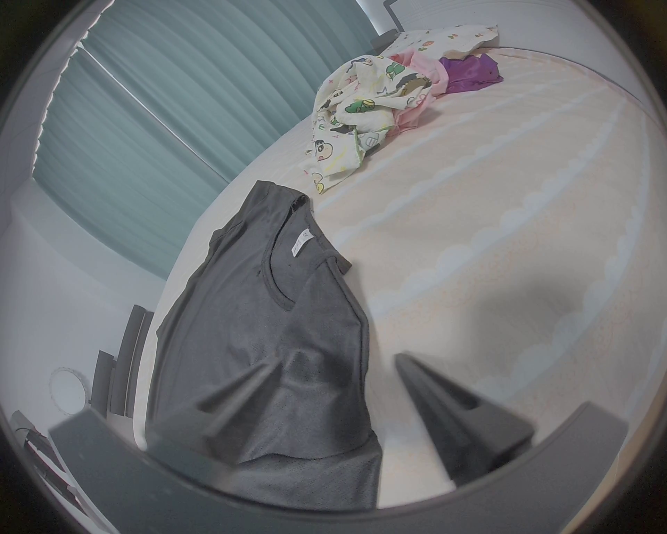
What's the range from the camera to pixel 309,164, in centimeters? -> Approx. 24.8cm
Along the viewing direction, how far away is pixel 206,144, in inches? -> Approx. 42.6in
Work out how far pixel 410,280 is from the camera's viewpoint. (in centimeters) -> Approx. 11.6cm
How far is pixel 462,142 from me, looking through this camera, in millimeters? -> Approx. 148mm
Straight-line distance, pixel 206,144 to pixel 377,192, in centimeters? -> Approx. 165.3cm
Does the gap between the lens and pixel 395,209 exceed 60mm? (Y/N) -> Y
